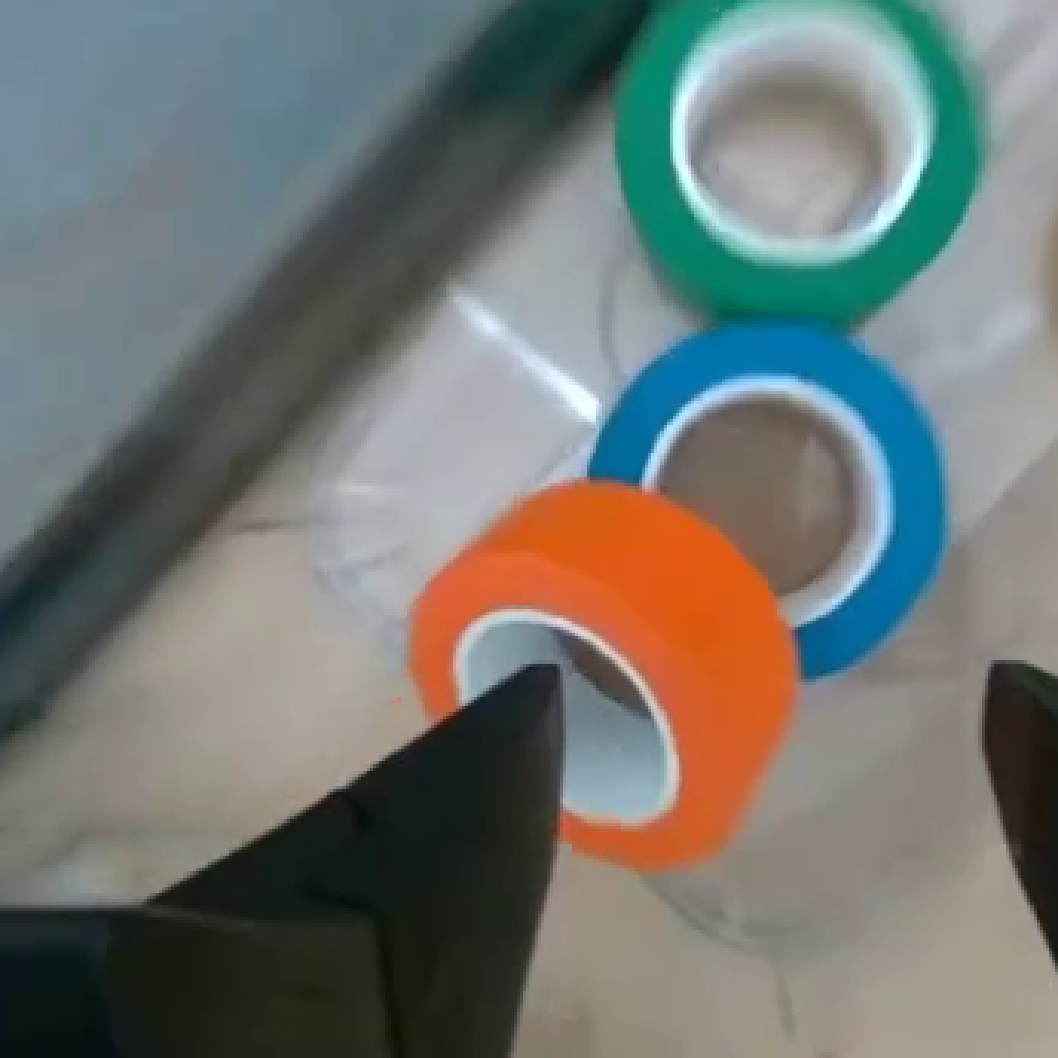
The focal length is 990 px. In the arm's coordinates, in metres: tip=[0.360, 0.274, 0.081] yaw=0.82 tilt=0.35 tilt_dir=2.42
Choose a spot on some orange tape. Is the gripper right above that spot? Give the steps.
Orange tape: at (613, 707)
Where the gripper would land: (752, 658)
Offset right in the image ≈ -0.021 m
Offset up in the image ≈ -0.010 m
Image right, in the arm's axes = (cos(yaw), sin(yaw)) = (cos(0.82), sin(0.82)) = (0.682, 0.731)
Image up, in the arm's axes = (-sin(yaw), cos(yaw)) = (-0.731, 0.682)
Move = offset right × image right + offset up × image up = -0.021 × (0.682, 0.731) + (-0.010) × (-0.731, 0.682) = (-0.007, -0.022) m
New position = tip + move = (0.360, 0.274) + (-0.007, -0.022) = (0.353, 0.252) m
Distance to move = √((-0.007)² + (-0.022)²) = 0.023 m
Lined up (within 0.02 m)? 0.023 ≥ 0.02, so no
